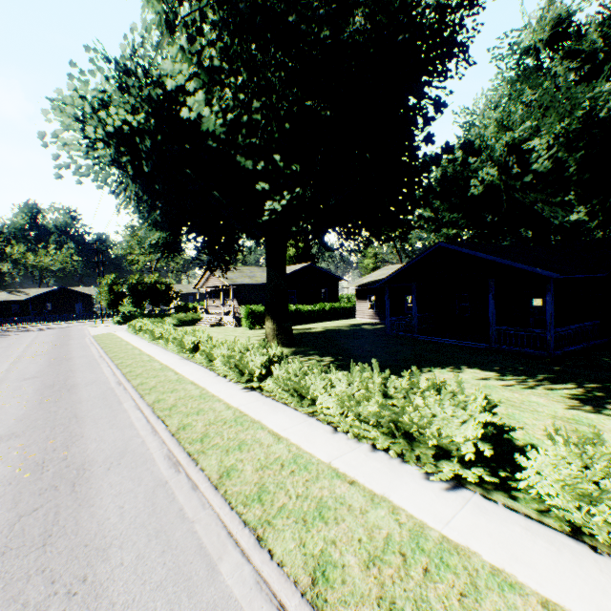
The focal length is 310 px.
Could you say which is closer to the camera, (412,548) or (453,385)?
(412,548)

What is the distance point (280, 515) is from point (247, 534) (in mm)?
539

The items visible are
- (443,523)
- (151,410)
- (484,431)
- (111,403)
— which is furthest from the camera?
(111,403)

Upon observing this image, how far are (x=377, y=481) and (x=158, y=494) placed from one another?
3.86 m

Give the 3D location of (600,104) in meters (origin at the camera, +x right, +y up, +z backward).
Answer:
(19.61, 13.38, -20.34)

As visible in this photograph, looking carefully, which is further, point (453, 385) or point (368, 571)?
point (453, 385)

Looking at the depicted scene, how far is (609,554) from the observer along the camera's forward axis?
368 centimetres

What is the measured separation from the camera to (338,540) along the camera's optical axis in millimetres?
4055

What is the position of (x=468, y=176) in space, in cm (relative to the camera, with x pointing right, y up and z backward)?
(1435, 1141, -2694)

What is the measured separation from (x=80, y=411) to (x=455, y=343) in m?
17.3

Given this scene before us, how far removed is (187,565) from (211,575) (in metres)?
0.38

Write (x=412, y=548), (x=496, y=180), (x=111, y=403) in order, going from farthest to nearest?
(x=496, y=180) > (x=111, y=403) > (x=412, y=548)

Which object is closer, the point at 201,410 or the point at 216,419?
the point at 216,419

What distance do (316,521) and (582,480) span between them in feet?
12.1

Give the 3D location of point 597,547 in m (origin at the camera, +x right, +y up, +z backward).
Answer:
(3.60, -2.99, -3.77)

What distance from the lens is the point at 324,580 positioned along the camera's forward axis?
3.51 m

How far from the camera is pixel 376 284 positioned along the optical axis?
72.4ft

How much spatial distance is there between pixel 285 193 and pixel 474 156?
85.7 feet

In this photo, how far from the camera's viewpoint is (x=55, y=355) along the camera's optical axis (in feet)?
65.7

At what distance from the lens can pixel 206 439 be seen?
7086 mm

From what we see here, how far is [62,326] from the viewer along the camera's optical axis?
4500 cm

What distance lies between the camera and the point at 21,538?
4.49 m

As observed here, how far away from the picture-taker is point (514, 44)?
2834 centimetres
